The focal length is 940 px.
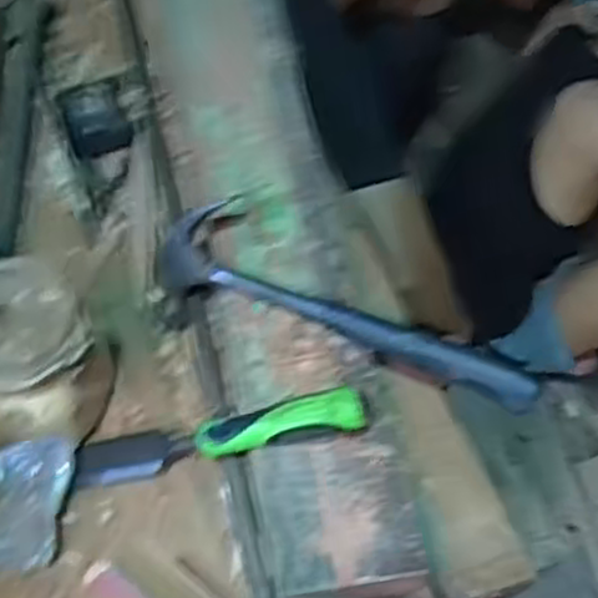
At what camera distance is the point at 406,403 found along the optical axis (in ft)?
2.43

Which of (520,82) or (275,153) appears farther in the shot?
(520,82)

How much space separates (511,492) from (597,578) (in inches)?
7.62

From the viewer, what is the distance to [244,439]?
678 millimetres

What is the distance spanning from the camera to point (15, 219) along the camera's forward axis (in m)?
0.86

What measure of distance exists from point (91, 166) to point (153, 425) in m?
0.28

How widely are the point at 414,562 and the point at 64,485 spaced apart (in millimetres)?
266

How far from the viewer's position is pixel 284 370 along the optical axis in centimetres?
73.0

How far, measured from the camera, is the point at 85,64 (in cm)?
94.9

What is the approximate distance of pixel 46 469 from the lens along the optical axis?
2.233 ft

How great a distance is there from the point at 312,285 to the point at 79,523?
26.4 centimetres

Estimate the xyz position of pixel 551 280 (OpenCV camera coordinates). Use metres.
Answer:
(0.408, -0.027, 1.525)

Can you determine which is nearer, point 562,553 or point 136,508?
point 136,508

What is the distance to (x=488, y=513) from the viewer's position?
0.71m

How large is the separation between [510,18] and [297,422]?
136.4 cm

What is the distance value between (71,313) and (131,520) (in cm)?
16.7

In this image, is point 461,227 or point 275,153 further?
point 461,227

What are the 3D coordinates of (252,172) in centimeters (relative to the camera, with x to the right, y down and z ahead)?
(-4.0, -10.8, 82.7)

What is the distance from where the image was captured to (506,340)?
1510 mm

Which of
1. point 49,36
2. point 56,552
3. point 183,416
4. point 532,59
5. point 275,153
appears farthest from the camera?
point 532,59

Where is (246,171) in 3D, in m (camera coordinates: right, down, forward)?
(-0.046, -0.109, 0.829)

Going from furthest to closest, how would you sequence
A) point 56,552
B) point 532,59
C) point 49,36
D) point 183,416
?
point 532,59 > point 49,36 > point 183,416 > point 56,552

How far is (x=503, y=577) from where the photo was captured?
0.69 meters
